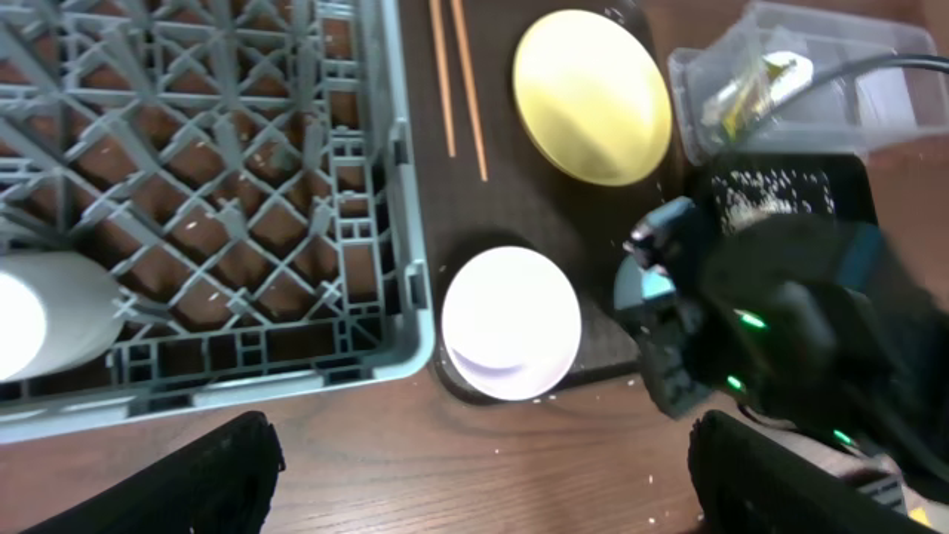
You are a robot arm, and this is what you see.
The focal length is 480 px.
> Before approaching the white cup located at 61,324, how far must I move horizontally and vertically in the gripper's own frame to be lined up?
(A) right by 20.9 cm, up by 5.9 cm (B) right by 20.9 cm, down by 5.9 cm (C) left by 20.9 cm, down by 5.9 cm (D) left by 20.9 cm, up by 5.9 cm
(C) left by 20.9 cm, down by 5.9 cm
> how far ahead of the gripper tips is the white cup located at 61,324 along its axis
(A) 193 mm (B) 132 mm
(B) 132 mm
